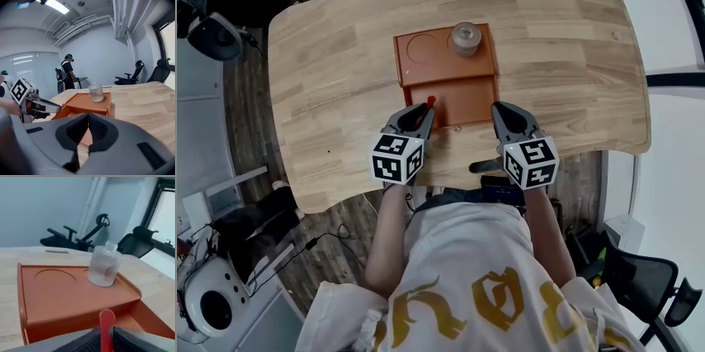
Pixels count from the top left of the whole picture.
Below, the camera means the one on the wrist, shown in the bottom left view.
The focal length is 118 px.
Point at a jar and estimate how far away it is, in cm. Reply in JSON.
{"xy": [104, 264], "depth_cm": 23.3}
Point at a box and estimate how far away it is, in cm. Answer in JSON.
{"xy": [76, 296], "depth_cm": 19.8}
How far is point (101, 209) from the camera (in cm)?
178.9
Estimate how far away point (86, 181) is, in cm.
177.1
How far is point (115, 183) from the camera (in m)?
1.57
